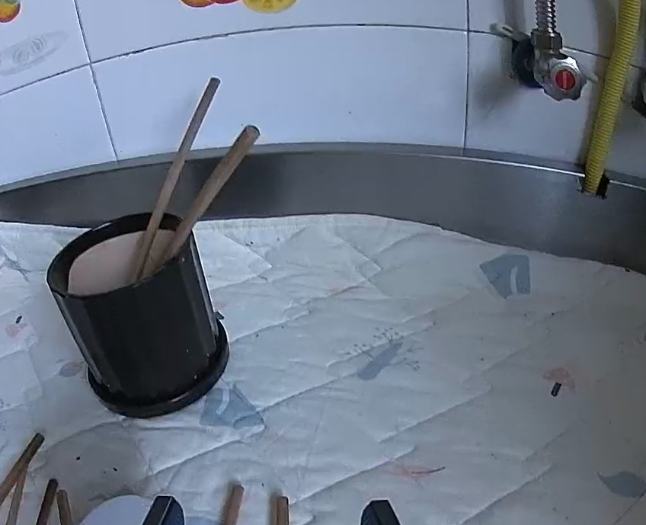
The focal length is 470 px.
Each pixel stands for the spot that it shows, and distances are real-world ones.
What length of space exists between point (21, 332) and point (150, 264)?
0.20 metres

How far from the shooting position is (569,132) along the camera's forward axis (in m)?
0.38

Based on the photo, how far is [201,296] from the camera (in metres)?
0.31

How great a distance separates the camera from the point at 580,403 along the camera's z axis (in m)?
0.30

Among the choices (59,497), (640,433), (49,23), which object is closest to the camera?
(59,497)

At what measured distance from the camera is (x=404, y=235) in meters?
0.41

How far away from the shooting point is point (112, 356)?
0.28m

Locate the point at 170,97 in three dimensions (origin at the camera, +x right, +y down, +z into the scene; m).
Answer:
(-0.135, -0.161, 0.406)

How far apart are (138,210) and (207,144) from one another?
0.10 meters

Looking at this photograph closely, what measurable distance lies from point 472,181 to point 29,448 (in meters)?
0.42

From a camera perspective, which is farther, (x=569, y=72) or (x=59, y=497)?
(x=569, y=72)

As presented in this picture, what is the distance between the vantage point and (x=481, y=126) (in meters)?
0.39

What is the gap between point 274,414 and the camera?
30.7 centimetres

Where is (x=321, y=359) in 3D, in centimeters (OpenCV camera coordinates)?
(-0.1, 7.3, 34.8)

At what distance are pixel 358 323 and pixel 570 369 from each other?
17.8cm

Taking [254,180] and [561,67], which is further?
[254,180]

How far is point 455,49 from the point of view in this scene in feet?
1.17

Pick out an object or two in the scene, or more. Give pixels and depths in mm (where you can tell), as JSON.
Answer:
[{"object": "black utensil holder", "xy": [141, 332], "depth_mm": 273}, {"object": "white spoon", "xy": [114, 523], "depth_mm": 216}, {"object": "white quilted cloth", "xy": [457, 378], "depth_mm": 326}, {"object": "steel ledge", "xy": [343, 172], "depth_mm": 406}, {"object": "yellow hose", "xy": [629, 13]}]
